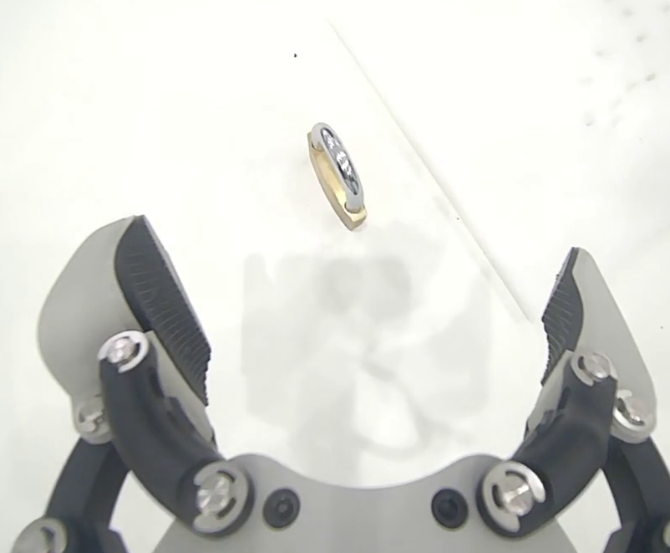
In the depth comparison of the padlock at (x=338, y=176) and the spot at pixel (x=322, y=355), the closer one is the padlock at (x=338, y=176).
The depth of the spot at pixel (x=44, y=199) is 204 mm.
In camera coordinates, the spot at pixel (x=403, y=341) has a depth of 209 mm.
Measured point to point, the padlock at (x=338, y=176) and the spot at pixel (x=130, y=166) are 109 mm apart.
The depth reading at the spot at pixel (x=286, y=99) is 204 mm.
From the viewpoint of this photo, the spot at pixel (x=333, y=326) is 208 mm away.
